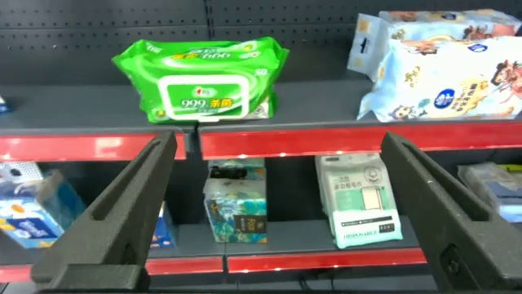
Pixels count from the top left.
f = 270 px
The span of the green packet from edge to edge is 11.0 cm.
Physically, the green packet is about 18.9 cm in length.
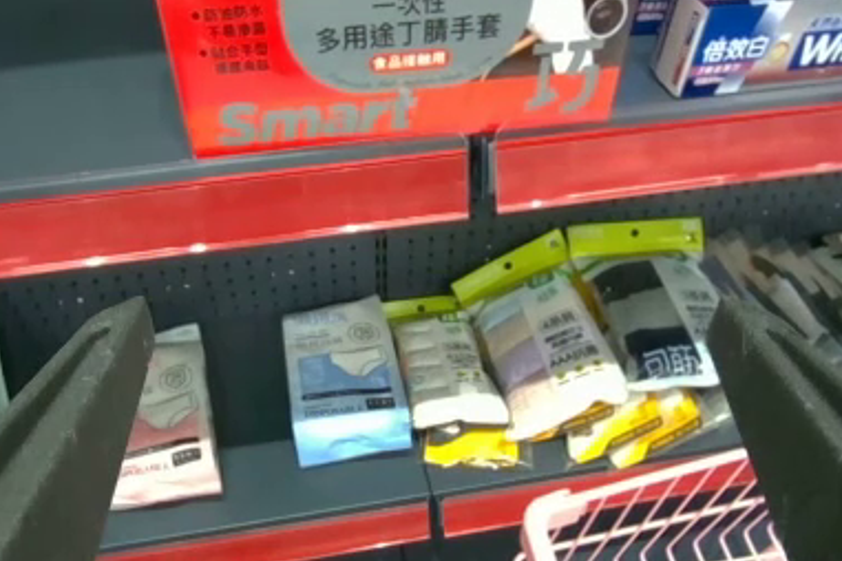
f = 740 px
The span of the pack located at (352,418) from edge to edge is 11.4 cm.
